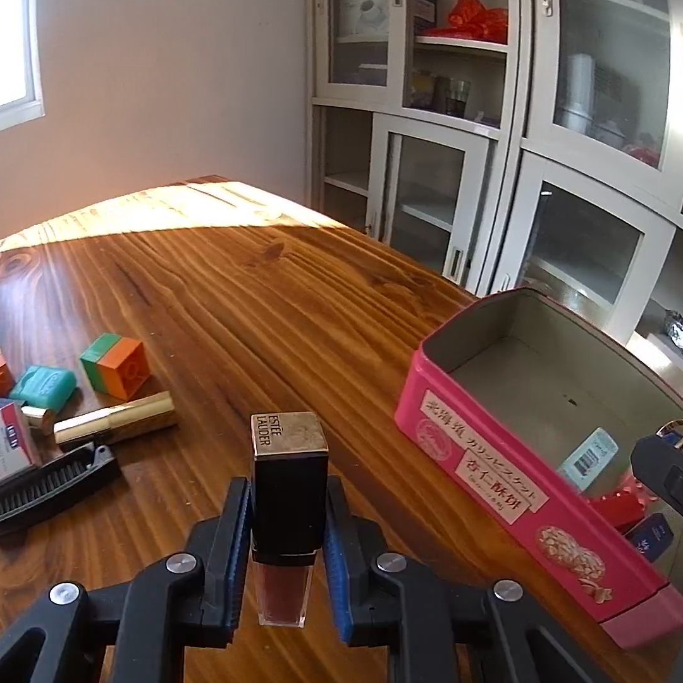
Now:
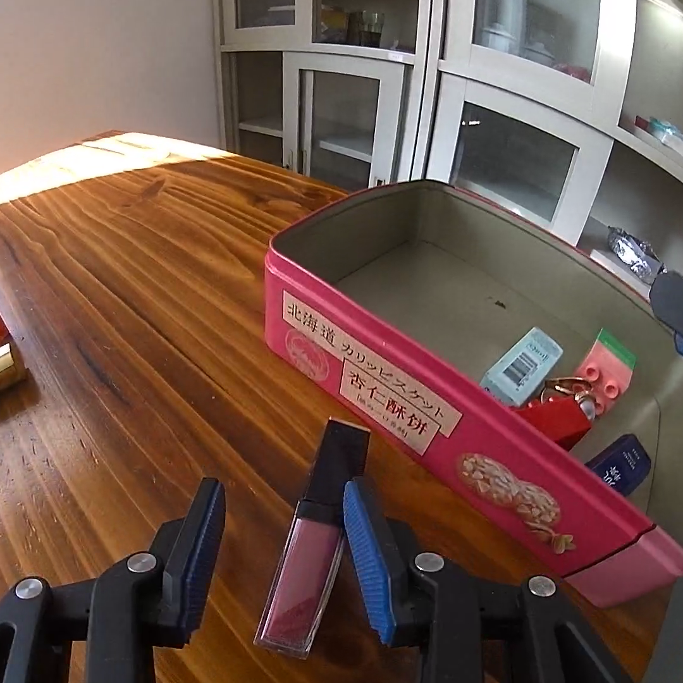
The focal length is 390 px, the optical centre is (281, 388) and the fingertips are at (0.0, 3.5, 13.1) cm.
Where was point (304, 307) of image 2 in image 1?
[443, 405]
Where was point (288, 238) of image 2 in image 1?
[430, 343]
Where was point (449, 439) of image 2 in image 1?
[535, 514]
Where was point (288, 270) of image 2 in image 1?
[431, 372]
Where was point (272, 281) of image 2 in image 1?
[417, 378]
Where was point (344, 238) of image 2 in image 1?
[462, 339]
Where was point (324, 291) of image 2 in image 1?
[456, 392]
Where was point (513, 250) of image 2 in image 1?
[587, 356]
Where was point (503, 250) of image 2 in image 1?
[579, 354]
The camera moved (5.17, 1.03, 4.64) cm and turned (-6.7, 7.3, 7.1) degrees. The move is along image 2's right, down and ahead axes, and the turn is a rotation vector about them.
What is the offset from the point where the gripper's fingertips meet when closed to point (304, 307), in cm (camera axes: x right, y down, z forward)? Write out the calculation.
Match in image 1: (443, 405)
Lens distortion: too large to triangulate
Estimated depth ≈ 16.3 cm
Right of the camera = (x - centre x) × depth / focal length = (304 - 281) × 16.3 / 390 = 1.0 cm
Down from the camera = (y - centre y) × depth / focal length = (307 - 388) × 16.3 / 390 = -3.4 cm
From the fingertips = (right, down, depth) - fingertips = (1.0, -3.4, 16.3) - (0.0, 3.5, 13.1) = (1.0, -6.9, 3.2) cm
Between the fingers? no
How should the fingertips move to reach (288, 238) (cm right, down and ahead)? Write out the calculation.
Match in image 1: (430, 343)
Lens distortion: too large to triangulate
Estimated depth ≈ 17.9 cm
Right of the camera ≈ 0.4 cm
Down from the camera ≈ -7.3 cm
From the fingertips = (right, down, depth) - fingertips = (0.4, -7.3, 17.9) - (0.0, 3.5, 13.1) = (0.4, -10.8, 4.8) cm
Between the fingers? no
